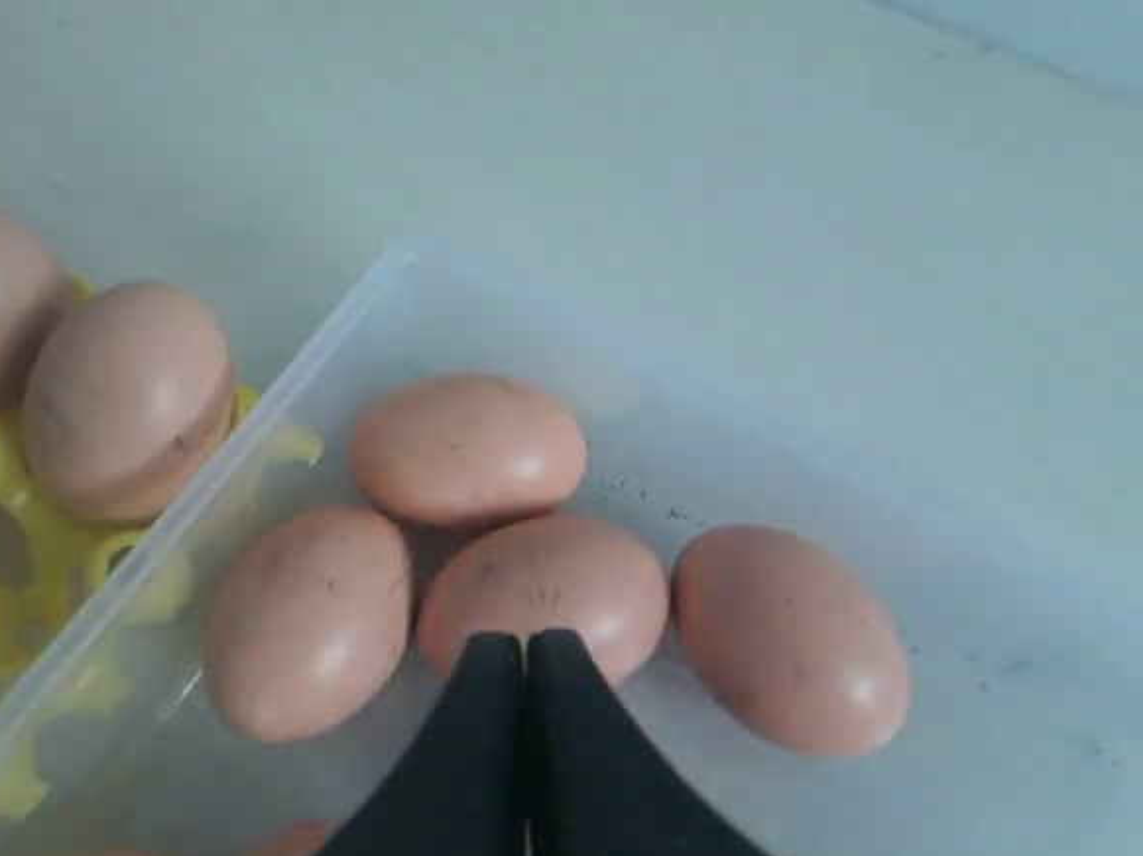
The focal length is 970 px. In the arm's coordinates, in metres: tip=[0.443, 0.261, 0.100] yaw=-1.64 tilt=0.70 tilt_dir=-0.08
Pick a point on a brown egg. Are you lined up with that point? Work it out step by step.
Brown egg: pixel (785, 638)
Going straight down, the gripper lands at: (498, 742)
Offset right in the picture: about 0.059 m
Offset up in the picture: about 0.021 m
Picture right, in the arm's axes = (cos(yaw), sin(yaw)) = (cos(-1.64), sin(-1.64)) = (-0.069, -0.998)
Picture up, in the arm's axes = (-sin(yaw), cos(yaw)) = (0.998, -0.069)
Move = offset right * picture right + offset up * picture up = 0.059 * (-0.069, -0.998) + 0.021 * (0.998, -0.069) = (0.017, -0.060) m
Target = tip + move = (0.443, 0.261) + (0.017, -0.060) = (0.460, 0.201) m
Length of the move = sqrt(0.017^2 + (-0.060)^2) = 0.062 m
Lined up (within 0.02 m)? 0.062 >= 0.02, so no
